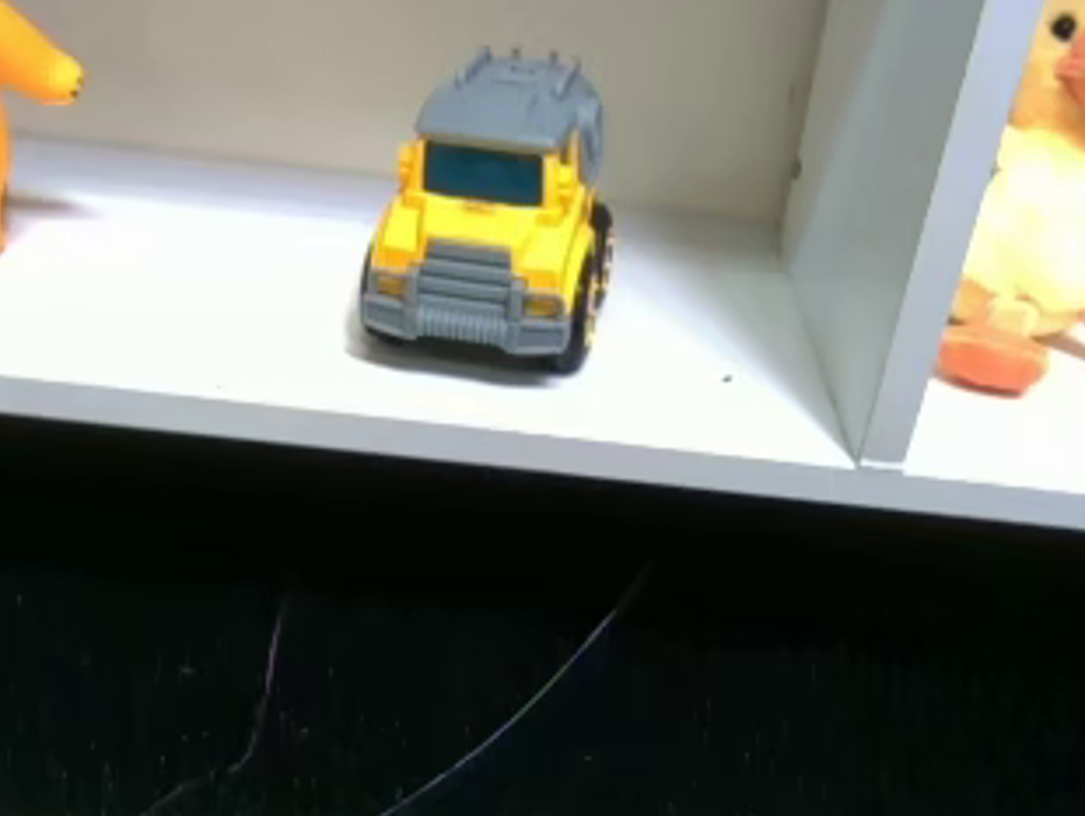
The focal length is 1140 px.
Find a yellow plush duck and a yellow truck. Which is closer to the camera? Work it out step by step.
Yellow plush duck: pixel (1058, 229), depth ≈ 34.4 cm
Yellow truck: pixel (488, 250), depth ≈ 28.9 cm
Compare the depths: 28.9 < 34.4
Answer: yellow truck
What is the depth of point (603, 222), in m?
0.32
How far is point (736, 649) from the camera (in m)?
0.38
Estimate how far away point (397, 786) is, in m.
0.31
